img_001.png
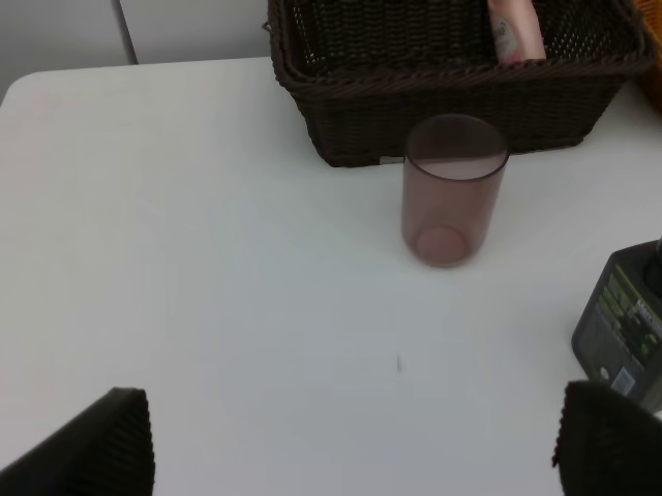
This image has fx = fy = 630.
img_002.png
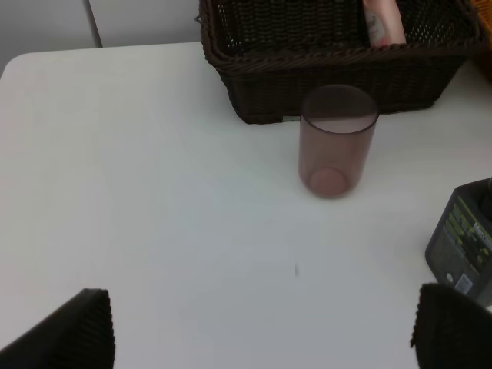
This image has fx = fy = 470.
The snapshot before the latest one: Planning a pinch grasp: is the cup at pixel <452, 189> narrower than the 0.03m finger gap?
No.
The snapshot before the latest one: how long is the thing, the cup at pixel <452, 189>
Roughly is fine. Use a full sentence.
The overall length of the cup at pixel <452, 189> works out to 0.12m.
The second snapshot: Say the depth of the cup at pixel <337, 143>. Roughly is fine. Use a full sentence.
The cup at pixel <337, 143> lies at roughly 0.41m from the camera.
